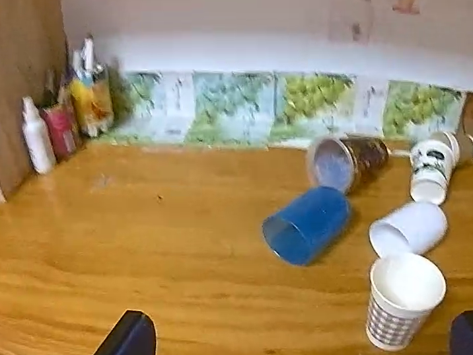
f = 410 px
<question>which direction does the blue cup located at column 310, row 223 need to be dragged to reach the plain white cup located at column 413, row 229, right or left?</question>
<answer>right</answer>
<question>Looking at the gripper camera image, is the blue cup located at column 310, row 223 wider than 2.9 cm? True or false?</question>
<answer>True.</answer>
